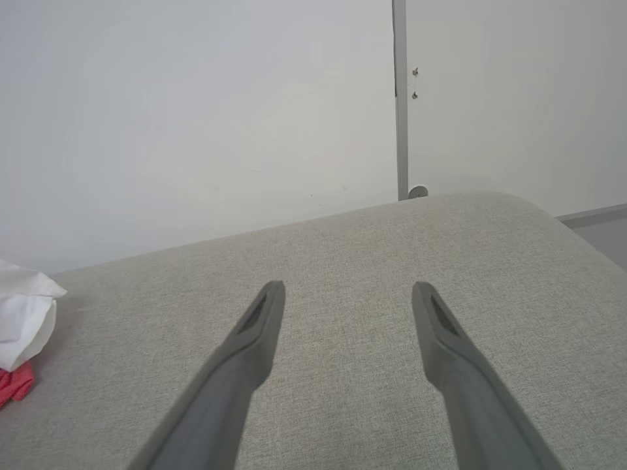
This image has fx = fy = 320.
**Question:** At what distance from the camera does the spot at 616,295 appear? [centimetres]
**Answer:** 25 centimetres

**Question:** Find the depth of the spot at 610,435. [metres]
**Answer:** 0.17 metres

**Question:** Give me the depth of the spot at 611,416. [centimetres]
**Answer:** 18 centimetres

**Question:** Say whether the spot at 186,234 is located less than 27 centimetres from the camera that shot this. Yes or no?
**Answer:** No

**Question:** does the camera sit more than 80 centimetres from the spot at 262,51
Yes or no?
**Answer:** No

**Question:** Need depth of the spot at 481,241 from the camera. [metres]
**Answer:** 0.34 metres

